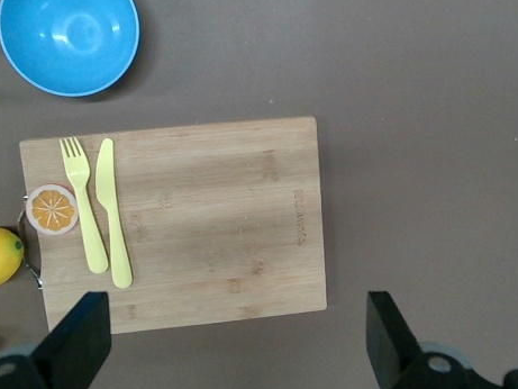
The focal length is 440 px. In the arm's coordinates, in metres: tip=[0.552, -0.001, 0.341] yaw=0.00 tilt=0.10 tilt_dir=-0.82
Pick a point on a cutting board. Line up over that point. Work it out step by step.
Cutting board: at (219, 199)
Going straight down, the gripper lands at: (236, 143)
Gap right in the image ≈ -0.021 m
Gap up in the image ≈ -0.063 m
Image right, in the arm's axes = (cos(yaw), sin(yaw)) = (cos(0.00), sin(0.00)) = (1.000, 0.000)
Image up, in the arm's axes = (-sin(yaw), cos(yaw)) = (0.000, 1.000)
Move = gap right × image right + gap up × image up = -0.021 × (1.000, 0.000) + (-0.063) × (0.000, 1.000) = (-0.021, -0.063) m
Goal = tip + move = (0.552, -0.001) + (-0.021, -0.063) = (0.531, -0.064) m
Distance to move = √((-0.021)² + (-0.063)²) = 0.066 m
Lined up to begin with (within 0.02 m)? 0.066 ≥ 0.02, so no
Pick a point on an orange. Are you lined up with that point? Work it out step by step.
Orange: at (52, 209)
Going straight down, the gripper lands at: (236, 143)
Gap right in the image ≈ -0.206 m
Gap up in the image ≈ -0.066 m
Image right, in the arm's axes = (cos(yaw), sin(yaw)) = (cos(0.00), sin(0.00)) = (1.000, 0.000)
Image up, in the arm's axes = (-sin(yaw), cos(yaw)) = (0.000, 1.000)
Move = gap right × image right + gap up × image up = -0.206 × (1.000, 0.000) + (-0.066) × (0.000, 1.000) = (-0.206, -0.066) m
Goal = tip + move = (0.552, -0.001) + (-0.206, -0.066) = (0.346, -0.067) m
Distance to move = √((-0.206)² + (-0.066)²) = 0.216 m
Lined up (within 0.02 m)? 0.216 ≥ 0.02, so no
